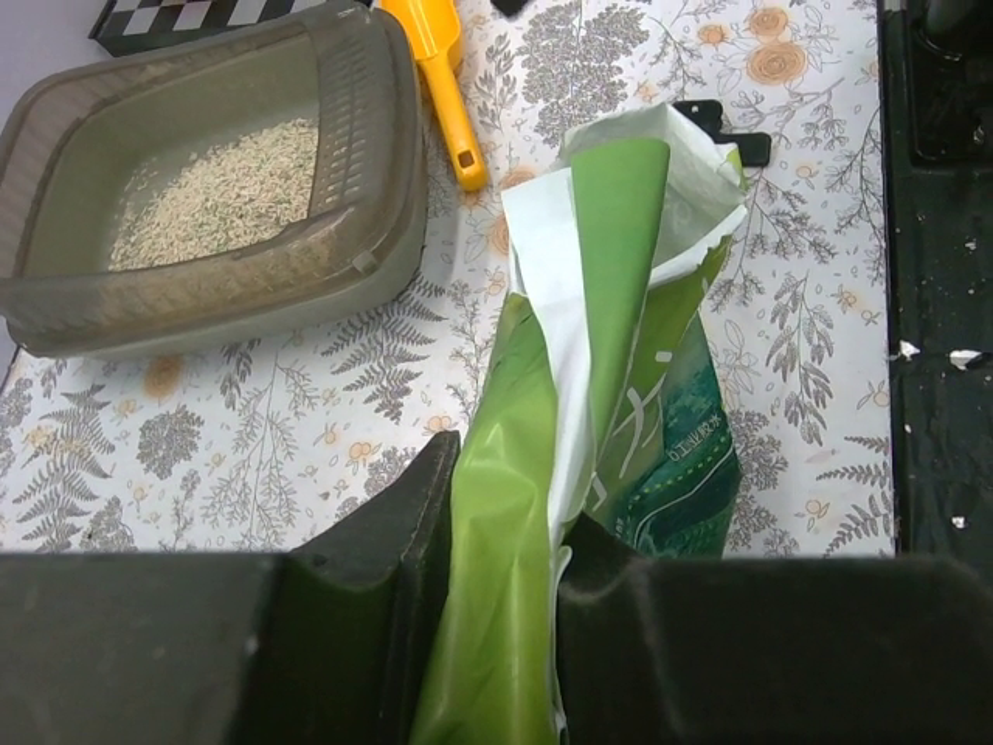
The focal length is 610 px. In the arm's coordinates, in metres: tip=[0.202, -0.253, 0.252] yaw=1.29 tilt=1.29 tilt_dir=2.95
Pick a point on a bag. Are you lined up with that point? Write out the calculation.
Bag: at (601, 419)
Where the gripper would land if lowered vertically: (598, 559)
Error right in the picture ≈ 0.036 m
Error up in the picture ≈ -0.014 m, ignoring height (the point only appears above the landing spot because of the viewpoint)
Picture right, in the arm's axes = (cos(yaw), sin(yaw)) = (cos(1.29), sin(1.29)) = (0.277, 0.961)
Picture up, in the arm's axes = (-sin(yaw), cos(yaw)) = (-0.961, 0.277)
Move = error right × picture right + error up × picture up = 0.036 × (0.277, 0.961) + (-0.014) × (-0.961, 0.277) = (0.023, 0.031) m
New position = tip + move = (0.202, -0.253) + (0.023, 0.031) = (0.225, -0.222) m
Length of the move = √(0.023² + 0.031²) = 0.039 m
Lined up (within 0.02 m)? 0.039 ≥ 0.02, so no
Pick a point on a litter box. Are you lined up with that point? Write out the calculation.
Litter box: at (332, 65)
Where the gripper would land if lowered vertically: (598, 559)
Error right in the picture ≈ -0.163 m
Error up in the picture ≈ 0.351 m
Picture right, in the arm's axes = (cos(yaw), sin(yaw)) = (cos(1.29), sin(1.29)) = (0.277, 0.961)
Picture up, in the arm's axes = (-sin(yaw), cos(yaw)) = (-0.961, 0.277)
Move = error right × picture right + error up × picture up = -0.163 × (0.277, 0.961) + 0.351 × (-0.961, 0.277) = (-0.382, -0.059) m
New position = tip + move = (0.202, -0.253) + (-0.382, -0.059) = (-0.180, -0.312) m
Length of the move = √((-0.382)² + (-0.059)²) = 0.387 m
Lined up (within 0.02 m)? 0.387 ≥ 0.02, so no
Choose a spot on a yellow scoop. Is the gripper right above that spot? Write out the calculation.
Yellow scoop: at (432, 45)
Where the gripper would land if lowered vertically: (598, 559)
Error right in the picture ≈ -0.096 m
Error up in the picture ≈ 0.388 m
Picture right, in the arm's axes = (cos(yaw), sin(yaw)) = (cos(1.29), sin(1.29)) = (0.277, 0.961)
Picture up, in the arm's axes = (-sin(yaw), cos(yaw)) = (-0.961, 0.277)
Move = error right × picture right + error up × picture up = -0.096 × (0.277, 0.961) + 0.388 × (-0.961, 0.277) = (-0.399, 0.015) m
New position = tip + move = (0.202, -0.253) + (-0.399, 0.015) = (-0.197, -0.238) m
Length of the move = √((-0.399)² + 0.015²) = 0.399 m
Lined up (within 0.02 m)? 0.399 ≥ 0.02, so no
